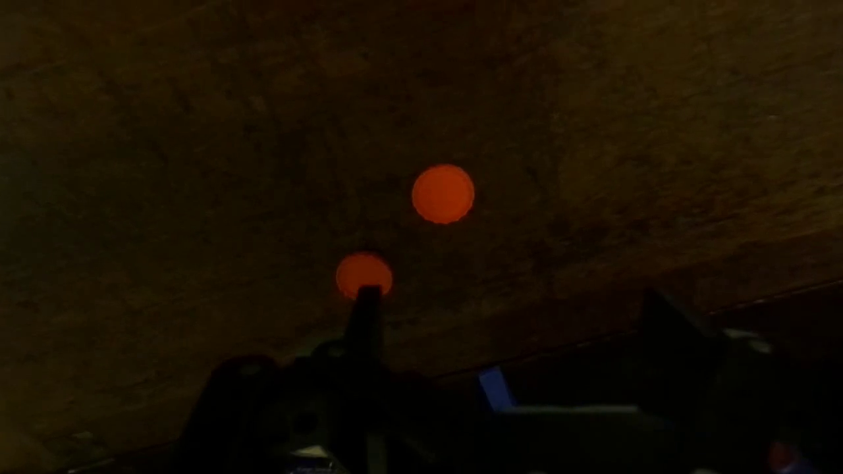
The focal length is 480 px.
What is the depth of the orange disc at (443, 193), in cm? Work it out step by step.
True size ≈ 3.1 cm
Edges: (412, 193), (474, 193)
Size in the image = 474 - 412 = 62 px
Depth = focal length * true size / size in the image = 480 * 3.1 / 62 = 24.0 cm
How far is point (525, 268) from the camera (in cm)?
27.1
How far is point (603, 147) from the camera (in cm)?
23.4
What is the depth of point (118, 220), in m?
0.255
